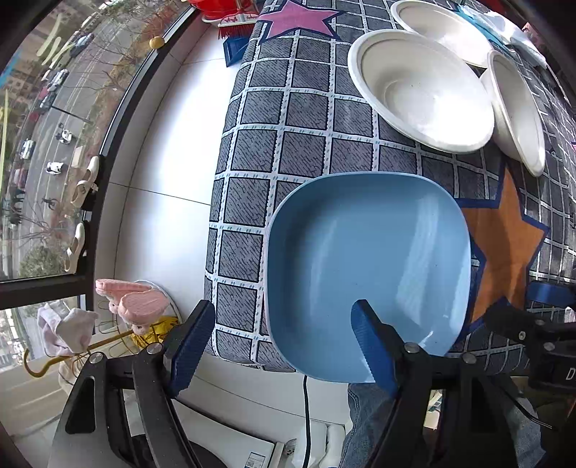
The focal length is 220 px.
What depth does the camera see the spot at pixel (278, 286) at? 150 mm.
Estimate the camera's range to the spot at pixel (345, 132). 159 mm.
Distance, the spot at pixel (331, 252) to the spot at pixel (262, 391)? 908 mm.
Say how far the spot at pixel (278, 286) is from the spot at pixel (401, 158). 140 mm.
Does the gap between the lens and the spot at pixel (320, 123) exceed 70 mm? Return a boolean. True
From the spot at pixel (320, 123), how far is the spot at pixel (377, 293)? 141 mm.
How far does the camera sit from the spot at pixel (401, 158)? 153 mm.
